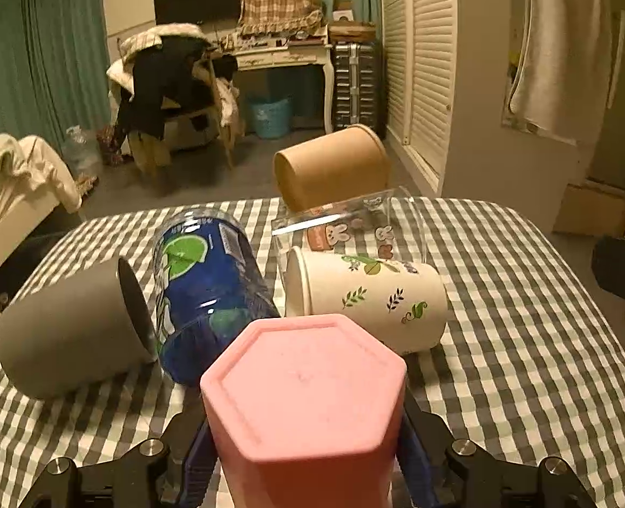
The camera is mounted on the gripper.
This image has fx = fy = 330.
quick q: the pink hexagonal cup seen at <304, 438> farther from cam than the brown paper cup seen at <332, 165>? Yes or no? No
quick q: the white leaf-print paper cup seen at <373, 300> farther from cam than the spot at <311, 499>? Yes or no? Yes
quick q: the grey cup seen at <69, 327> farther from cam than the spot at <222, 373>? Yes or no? Yes
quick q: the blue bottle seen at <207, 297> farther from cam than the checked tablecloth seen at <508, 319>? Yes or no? No
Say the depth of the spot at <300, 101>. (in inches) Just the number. 92.5
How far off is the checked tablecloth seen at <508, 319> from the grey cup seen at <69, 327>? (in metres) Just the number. 0.287
